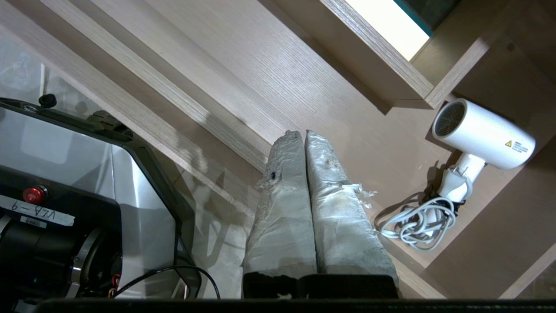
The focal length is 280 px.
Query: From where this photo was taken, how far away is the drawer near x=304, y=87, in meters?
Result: 0.417 meters from the camera.
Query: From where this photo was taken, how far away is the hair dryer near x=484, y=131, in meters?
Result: 0.397 meters from the camera.
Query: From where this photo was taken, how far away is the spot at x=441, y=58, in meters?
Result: 0.344 meters from the camera.
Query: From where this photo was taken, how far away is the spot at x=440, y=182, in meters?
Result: 0.465 meters from the camera.
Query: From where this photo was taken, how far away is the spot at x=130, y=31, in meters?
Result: 0.389 meters from the camera.
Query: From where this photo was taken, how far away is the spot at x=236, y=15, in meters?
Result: 0.388 meters from the camera.
